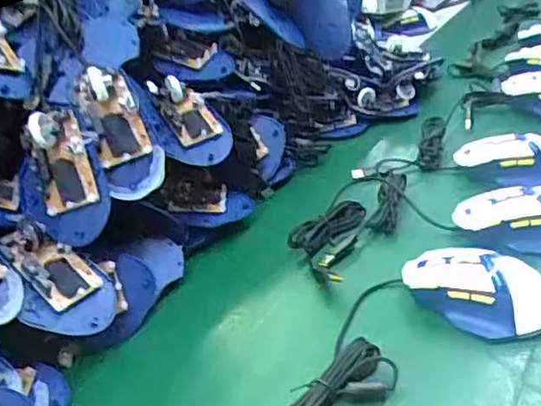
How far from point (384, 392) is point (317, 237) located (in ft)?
0.631

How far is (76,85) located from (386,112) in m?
0.452

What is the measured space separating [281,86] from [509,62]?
1.269 feet

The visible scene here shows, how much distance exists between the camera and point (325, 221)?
60.4 centimetres

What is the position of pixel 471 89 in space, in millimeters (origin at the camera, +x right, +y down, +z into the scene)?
(279, -157, 837)

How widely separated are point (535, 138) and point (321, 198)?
0.246 metres

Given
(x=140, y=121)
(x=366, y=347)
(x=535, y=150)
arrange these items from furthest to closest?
(x=535, y=150) > (x=140, y=121) > (x=366, y=347)

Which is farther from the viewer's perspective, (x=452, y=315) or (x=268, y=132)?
(x=268, y=132)

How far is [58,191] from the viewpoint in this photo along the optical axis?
486 millimetres

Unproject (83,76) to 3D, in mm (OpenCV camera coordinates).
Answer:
(-151, -102, 498)

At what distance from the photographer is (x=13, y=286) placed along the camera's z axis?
468 millimetres

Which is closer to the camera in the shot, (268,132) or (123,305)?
(123,305)

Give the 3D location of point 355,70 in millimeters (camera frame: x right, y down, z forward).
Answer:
(115, -180, 822)

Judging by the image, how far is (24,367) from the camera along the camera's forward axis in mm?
469

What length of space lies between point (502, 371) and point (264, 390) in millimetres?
183

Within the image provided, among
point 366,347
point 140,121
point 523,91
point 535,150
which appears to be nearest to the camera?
point 366,347

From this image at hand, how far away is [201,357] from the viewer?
50.6 cm

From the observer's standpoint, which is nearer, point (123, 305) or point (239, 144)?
point (123, 305)

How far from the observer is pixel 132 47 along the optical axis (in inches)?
20.58

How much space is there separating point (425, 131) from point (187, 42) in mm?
300

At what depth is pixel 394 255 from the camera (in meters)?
0.573

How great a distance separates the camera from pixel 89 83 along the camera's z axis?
0.491 meters

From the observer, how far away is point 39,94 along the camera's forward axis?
19.56 inches
